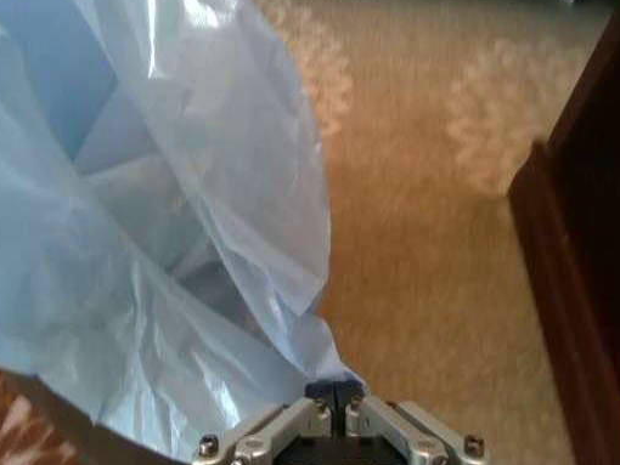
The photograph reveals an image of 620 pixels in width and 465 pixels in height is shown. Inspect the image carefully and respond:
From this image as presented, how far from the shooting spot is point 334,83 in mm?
670

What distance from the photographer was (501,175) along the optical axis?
0.579 m

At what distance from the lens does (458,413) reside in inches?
16.06

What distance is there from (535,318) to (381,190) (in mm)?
226

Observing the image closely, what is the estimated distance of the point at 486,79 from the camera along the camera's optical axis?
69.2 centimetres

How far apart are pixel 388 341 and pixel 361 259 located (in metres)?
0.089

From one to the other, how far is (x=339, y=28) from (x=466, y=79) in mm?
237

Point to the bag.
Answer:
(120, 242)

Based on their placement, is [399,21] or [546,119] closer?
[546,119]

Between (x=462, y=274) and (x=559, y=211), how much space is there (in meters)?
0.118

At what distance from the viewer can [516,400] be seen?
419mm

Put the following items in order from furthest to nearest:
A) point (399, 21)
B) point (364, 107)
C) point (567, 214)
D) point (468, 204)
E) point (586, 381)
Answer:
point (399, 21)
point (364, 107)
point (468, 204)
point (567, 214)
point (586, 381)

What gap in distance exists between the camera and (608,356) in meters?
0.368

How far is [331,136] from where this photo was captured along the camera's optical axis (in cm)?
60.9

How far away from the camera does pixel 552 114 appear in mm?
653

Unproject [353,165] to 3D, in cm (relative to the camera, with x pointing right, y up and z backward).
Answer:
(6.2, 7.2, -57.8)

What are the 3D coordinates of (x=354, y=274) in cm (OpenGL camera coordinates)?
(5.4, -3.9, -48.5)

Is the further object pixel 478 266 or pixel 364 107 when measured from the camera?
pixel 364 107
